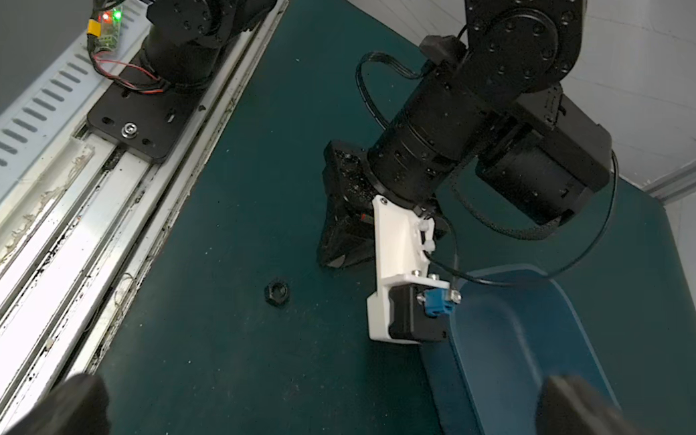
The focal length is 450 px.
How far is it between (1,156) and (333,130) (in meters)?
0.324

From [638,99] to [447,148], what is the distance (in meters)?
0.553

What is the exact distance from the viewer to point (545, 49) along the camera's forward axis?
245 millimetres

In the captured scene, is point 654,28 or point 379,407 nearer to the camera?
point 379,407

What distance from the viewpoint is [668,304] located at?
0.745 m

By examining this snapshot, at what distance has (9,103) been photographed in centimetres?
33.3

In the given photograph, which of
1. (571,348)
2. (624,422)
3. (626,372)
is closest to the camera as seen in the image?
(624,422)

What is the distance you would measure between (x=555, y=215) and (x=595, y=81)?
48.6cm

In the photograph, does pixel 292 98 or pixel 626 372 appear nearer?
pixel 292 98

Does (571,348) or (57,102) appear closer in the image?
(57,102)

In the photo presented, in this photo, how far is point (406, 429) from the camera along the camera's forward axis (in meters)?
0.419

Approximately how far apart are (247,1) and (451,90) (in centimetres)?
16.3

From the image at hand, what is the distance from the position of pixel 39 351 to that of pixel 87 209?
98 millimetres

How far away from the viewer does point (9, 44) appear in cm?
34.8

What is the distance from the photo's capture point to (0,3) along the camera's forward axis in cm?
35.8

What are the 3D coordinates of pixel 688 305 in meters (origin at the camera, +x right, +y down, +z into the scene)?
(0.525, 0.120, 0.771)

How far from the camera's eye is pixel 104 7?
38.8cm

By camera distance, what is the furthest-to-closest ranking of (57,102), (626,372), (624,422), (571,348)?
(626,372)
(571,348)
(57,102)
(624,422)

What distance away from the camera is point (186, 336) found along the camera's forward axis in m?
0.346

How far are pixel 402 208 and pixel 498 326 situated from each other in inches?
9.45

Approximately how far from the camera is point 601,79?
693mm

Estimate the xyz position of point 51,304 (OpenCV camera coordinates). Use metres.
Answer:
(-0.202, 0.054, 0.302)

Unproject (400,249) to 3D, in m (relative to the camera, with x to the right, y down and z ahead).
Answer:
(0.037, 0.019, 0.334)
